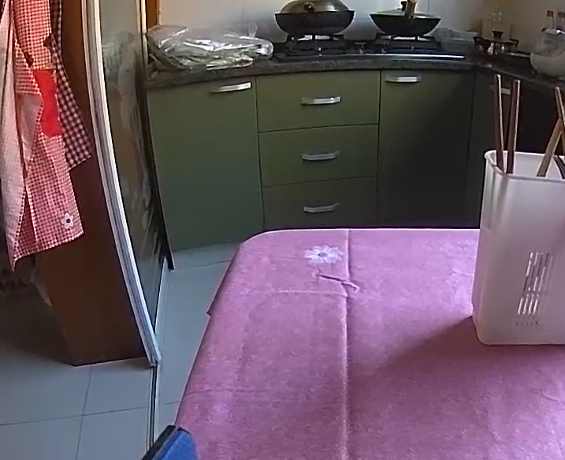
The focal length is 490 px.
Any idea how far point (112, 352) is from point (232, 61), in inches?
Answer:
My estimate is 45 inches.
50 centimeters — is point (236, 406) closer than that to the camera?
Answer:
Yes.
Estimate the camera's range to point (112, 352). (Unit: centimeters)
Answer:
Looks like 150 centimeters.
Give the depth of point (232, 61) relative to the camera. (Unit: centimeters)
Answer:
Estimated at 181 centimeters.
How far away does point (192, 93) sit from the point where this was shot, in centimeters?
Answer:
I'd say 175 centimeters.
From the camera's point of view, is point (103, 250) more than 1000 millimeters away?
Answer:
Yes.
